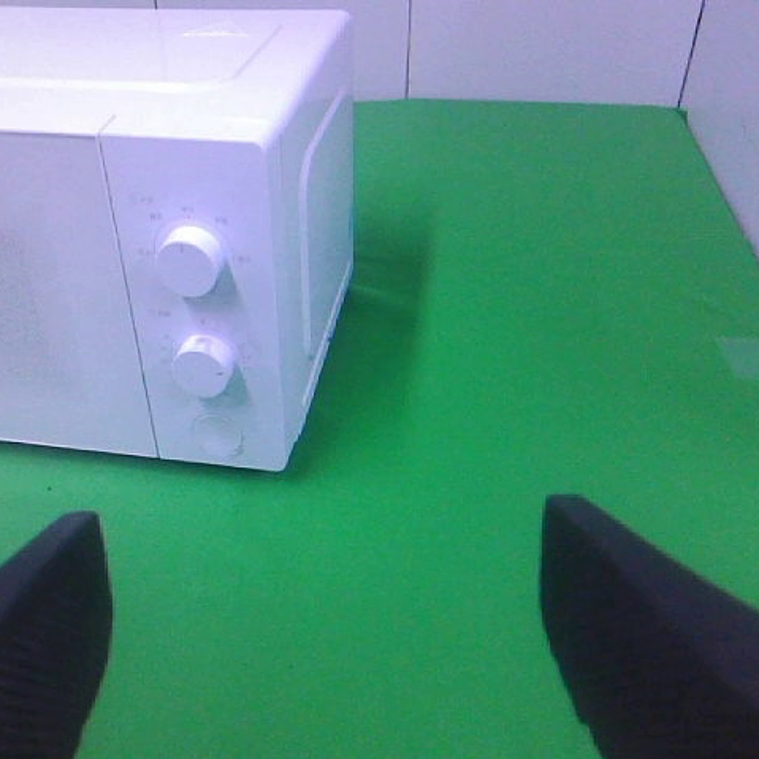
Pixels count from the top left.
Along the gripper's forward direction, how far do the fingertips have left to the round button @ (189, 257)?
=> about 13.0 in
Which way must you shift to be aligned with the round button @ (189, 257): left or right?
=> left
